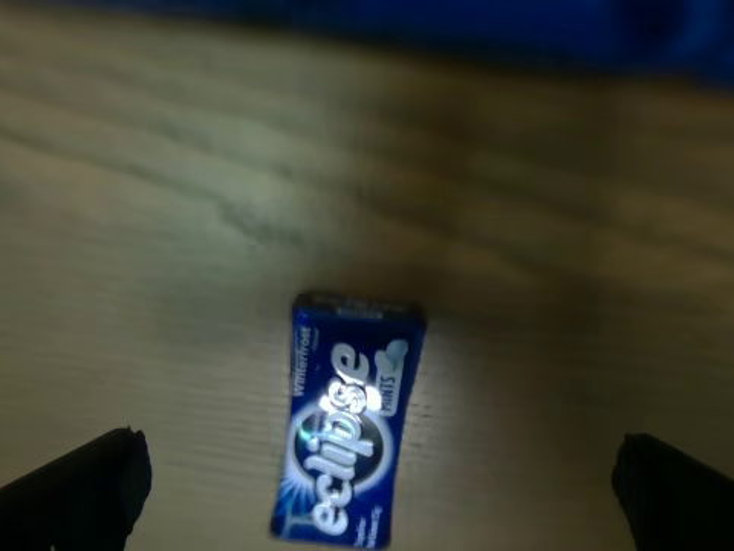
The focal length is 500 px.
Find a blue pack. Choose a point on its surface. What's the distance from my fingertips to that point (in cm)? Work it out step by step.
Where the fingertips would meet: pixel (388, 434), depth ≈ 9.9 cm
Blue pack: pixel (357, 337), depth ≈ 13.8 cm
Ahead = object depth - fingertip depth = 13.8 - 9.9 = 3.9 cm
Right of the fingertips ≈ -0.9 cm
Down from the fingertips ≈ -1.5 cm
Total distance = sqrt(ahead^2 + right^2 + down^2) = sqrt(3.9^2 + (-0.9)^2 + (-1.5)^2) = 4.3 cm
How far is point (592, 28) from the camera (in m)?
0.12
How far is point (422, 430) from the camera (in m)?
0.17
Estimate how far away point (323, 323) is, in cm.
13.7
